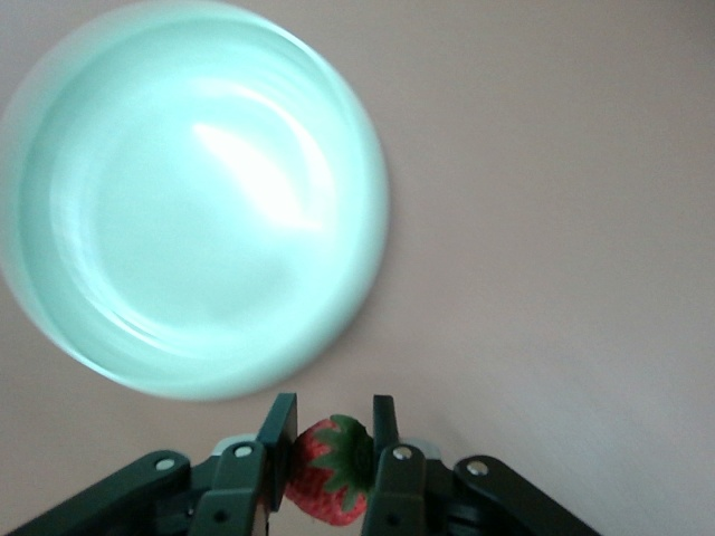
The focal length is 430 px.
Give me the depth of the point at (445, 70). Round it.
Answer: about 9 in
Compared with the point at (574, 232), is the point at (333, 509) farther from the camera?
Answer: no
What's the range from the camera to the point at (197, 347)? Round it.
Answer: about 9 in
